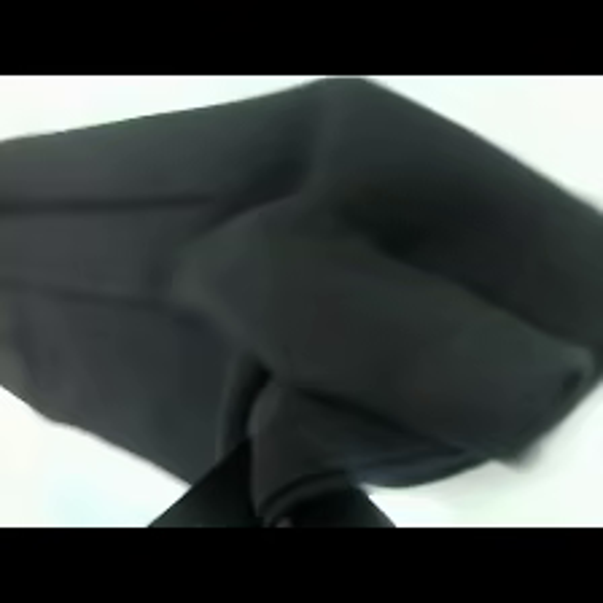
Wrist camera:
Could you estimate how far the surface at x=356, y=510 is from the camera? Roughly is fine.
It's 14 cm away.
